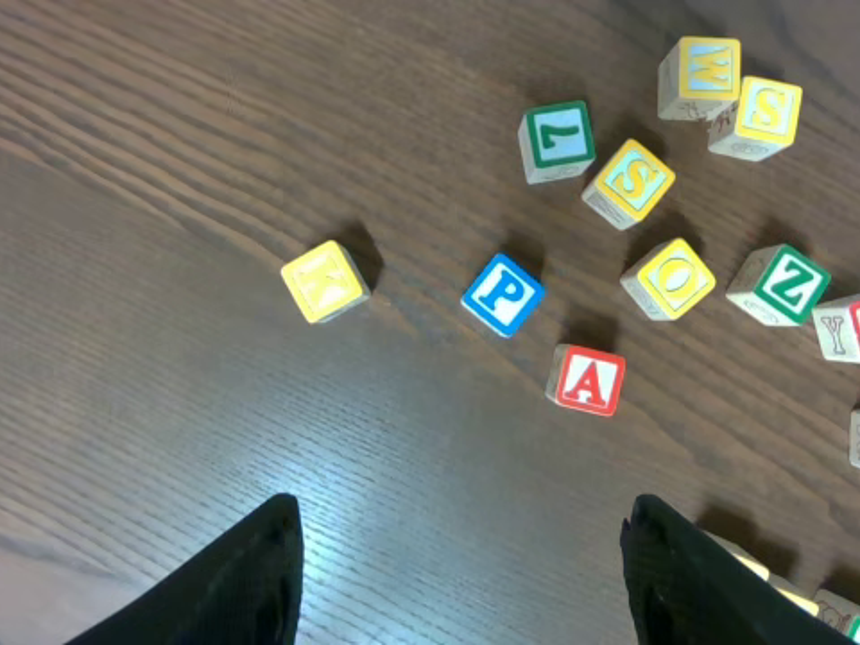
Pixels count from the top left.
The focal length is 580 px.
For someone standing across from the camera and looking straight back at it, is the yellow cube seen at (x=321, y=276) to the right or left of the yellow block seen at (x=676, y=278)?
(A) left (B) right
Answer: B
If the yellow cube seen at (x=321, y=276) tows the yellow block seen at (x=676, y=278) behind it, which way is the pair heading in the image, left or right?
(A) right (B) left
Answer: B
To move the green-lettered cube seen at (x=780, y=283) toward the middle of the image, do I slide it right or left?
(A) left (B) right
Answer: A
